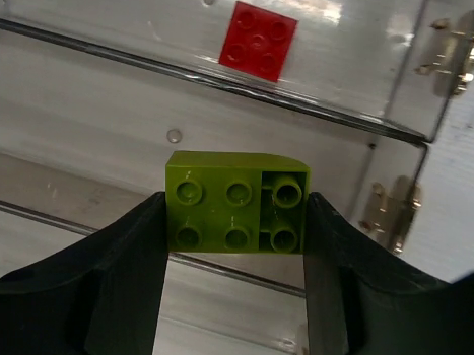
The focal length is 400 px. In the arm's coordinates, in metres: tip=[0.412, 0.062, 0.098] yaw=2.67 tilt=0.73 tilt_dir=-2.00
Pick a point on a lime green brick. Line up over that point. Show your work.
Lime green brick: pixel (233, 202)
Where the gripper would land: (231, 202)
Offset right in the picture ≈ 0.002 m
Offset up in the picture ≈ 0.005 m
Picture right, in the arm's axes = (cos(yaw), sin(yaw)) = (cos(2.67), sin(2.67)) = (-0.891, 0.454)
Picture up, in the arm's axes = (-sin(yaw), cos(yaw)) = (-0.454, -0.891)
Move = offset right · picture right + offset up · picture up = 0.002 · (-0.891, 0.454) + 0.005 · (-0.454, -0.891) = (-0.004, -0.004) m
Target = tip + move = (0.412, 0.062) + (-0.004, -0.004) = (0.408, 0.058) m
Length of the move = √((-0.004)² + (-0.004)²) = 0.006 m
Lined up before moving (within 0.02 m)? 0.006 < 0.02, so yes
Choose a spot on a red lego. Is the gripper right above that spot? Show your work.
Red lego: pixel (261, 34)
Where the gripper would land: (231, 202)
Offset right in the picture ≈ 0.010 m
Offset up in the picture ≈ 0.068 m
Picture right, in the arm's axes = (cos(yaw), sin(yaw)) = (cos(2.67), sin(2.67)) = (-0.891, 0.454)
Picture up, in the arm's axes = (-sin(yaw), cos(yaw)) = (-0.454, -0.891)
Move = offset right · picture right + offset up · picture up = 0.010 · (-0.891, 0.454) + 0.068 · (-0.454, -0.891) = (-0.040, -0.056) m
Target = tip + move = (0.412, 0.062) + (-0.040, -0.056) = (0.372, 0.006) m
Length of the move = √((-0.040)² + (-0.056)²) = 0.069 m
Lined up (within 0.02 m)? 0.069 ≥ 0.02, so no
